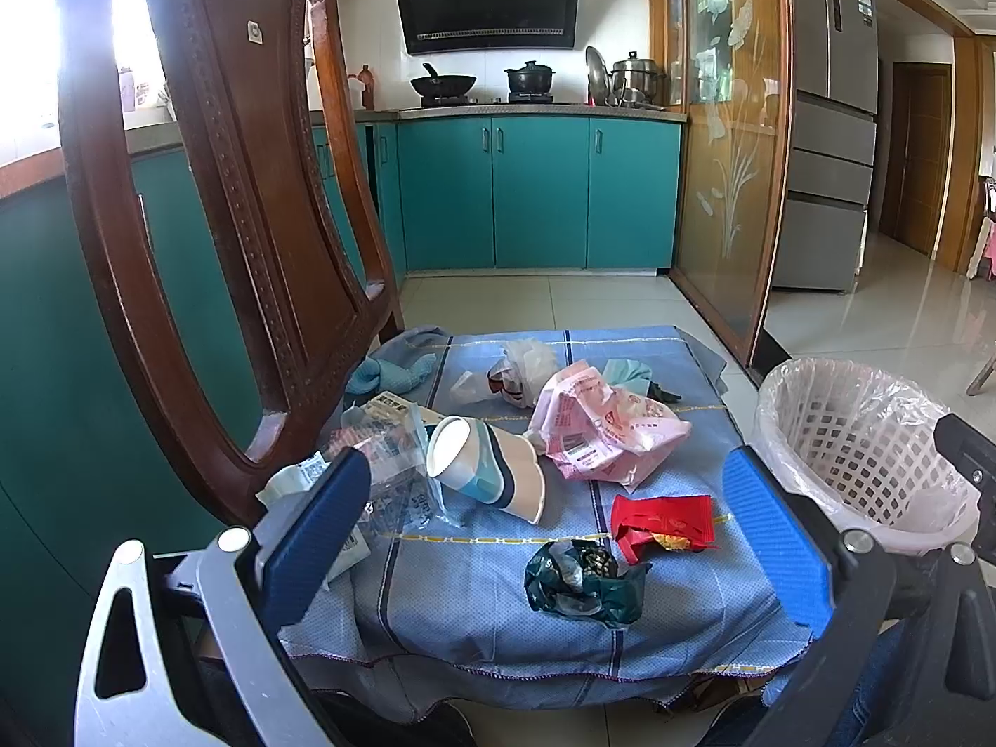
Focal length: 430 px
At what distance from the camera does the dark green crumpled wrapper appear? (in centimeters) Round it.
About 24 cm
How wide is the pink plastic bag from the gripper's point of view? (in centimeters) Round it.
About 9 cm
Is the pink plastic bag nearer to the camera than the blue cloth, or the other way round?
The blue cloth
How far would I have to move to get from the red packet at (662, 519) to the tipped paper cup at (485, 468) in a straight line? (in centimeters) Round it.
About 14 cm
